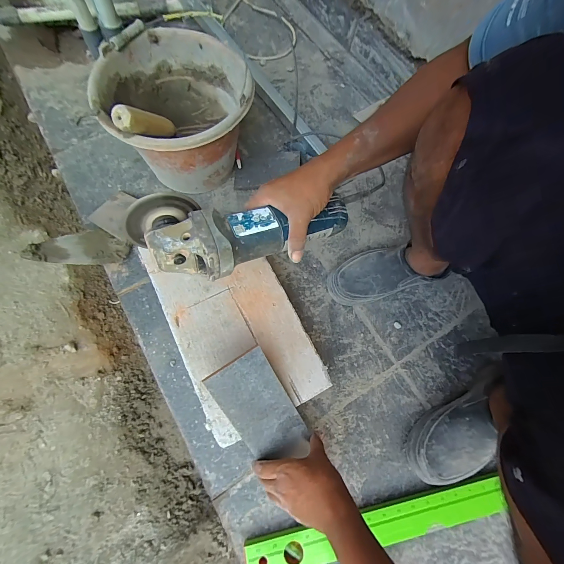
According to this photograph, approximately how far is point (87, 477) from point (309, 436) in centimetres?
42.4

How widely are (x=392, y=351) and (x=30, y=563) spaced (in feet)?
2.380

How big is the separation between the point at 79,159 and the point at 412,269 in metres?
0.799

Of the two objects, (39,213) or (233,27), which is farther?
(233,27)

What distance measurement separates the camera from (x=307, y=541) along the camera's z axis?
43.1 centimetres

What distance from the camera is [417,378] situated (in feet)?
1.801

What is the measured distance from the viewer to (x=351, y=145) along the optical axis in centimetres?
33.1

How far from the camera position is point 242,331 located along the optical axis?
1.555 feet

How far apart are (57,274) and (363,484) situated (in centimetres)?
77.3

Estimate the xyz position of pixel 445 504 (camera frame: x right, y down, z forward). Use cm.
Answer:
(26.8, 36.5, 46.0)

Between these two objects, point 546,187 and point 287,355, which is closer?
point 546,187

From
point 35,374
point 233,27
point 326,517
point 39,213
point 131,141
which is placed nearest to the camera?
point 326,517

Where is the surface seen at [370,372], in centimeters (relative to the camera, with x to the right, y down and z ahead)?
(17.1, 17.6, 54.4)

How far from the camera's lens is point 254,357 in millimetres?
397

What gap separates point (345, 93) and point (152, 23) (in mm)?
662

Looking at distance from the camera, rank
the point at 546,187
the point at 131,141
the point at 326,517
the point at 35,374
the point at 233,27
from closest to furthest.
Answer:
the point at 546,187 → the point at 326,517 → the point at 131,141 → the point at 35,374 → the point at 233,27

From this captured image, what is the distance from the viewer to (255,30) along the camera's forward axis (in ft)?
2.880

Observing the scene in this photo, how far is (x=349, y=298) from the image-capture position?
21.75 inches

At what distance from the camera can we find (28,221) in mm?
703

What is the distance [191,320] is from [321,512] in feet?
1.052

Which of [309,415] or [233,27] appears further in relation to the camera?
[233,27]

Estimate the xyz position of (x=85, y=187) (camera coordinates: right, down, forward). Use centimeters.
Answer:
(-45.1, -21.8, 64.5)

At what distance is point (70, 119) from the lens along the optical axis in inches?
28.14
